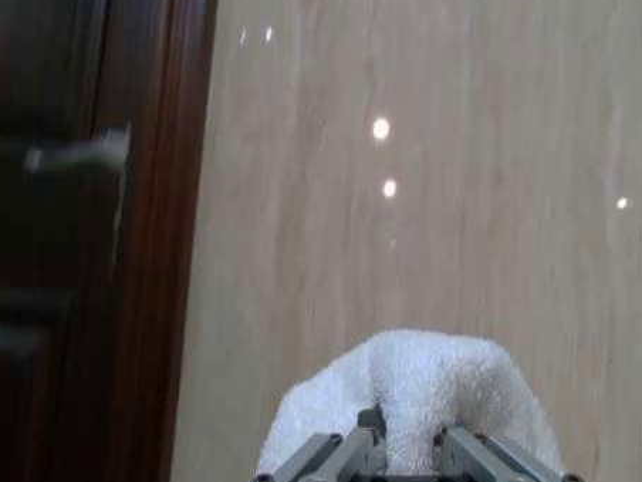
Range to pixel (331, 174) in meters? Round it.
0.51
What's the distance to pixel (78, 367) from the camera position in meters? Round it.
0.57
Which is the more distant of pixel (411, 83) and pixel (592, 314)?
pixel (411, 83)
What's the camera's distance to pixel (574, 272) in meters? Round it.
0.44
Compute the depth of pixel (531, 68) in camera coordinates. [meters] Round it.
0.48
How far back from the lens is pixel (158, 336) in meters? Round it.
0.52
